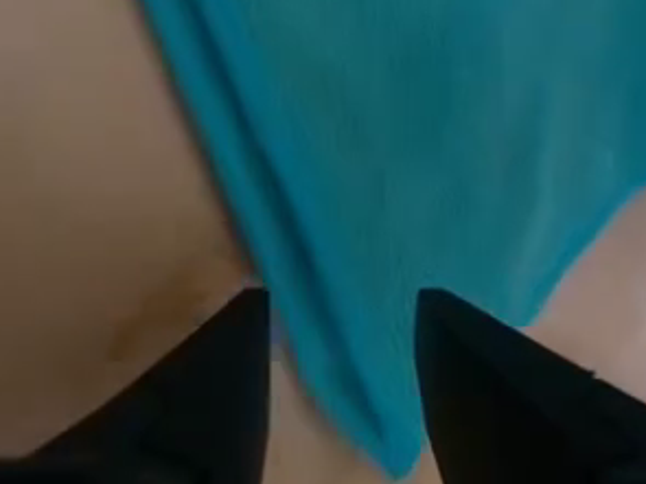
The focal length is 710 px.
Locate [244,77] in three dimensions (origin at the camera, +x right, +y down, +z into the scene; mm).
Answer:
(-12, -24, 101)

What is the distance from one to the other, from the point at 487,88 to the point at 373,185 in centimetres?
3.8

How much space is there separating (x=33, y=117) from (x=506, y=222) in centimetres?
10.7

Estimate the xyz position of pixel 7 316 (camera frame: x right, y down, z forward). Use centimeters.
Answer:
(-4.0, 0.9, 8.8)

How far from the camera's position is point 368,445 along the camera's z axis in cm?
14.3

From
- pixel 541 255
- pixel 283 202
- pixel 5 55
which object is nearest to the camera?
pixel 5 55

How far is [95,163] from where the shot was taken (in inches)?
3.62

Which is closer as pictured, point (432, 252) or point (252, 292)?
point (252, 292)

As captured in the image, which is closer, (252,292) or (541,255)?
(252,292)

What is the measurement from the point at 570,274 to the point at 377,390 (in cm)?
8.2

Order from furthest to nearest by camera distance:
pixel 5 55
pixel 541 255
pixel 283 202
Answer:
pixel 541 255 > pixel 283 202 > pixel 5 55

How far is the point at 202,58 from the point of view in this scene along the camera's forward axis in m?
0.097

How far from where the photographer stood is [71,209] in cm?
9.1

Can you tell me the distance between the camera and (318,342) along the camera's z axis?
12.5 centimetres

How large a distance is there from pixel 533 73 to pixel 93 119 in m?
0.103

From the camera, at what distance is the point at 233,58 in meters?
0.099

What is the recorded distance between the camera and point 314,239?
118 millimetres

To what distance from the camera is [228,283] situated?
0.112 meters

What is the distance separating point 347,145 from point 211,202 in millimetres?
27

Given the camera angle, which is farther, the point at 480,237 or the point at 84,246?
the point at 480,237

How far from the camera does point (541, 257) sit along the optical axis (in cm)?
17.3

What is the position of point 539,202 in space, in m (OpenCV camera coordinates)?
(0.050, -0.009, 0.168)

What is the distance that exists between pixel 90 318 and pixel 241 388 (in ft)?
0.099
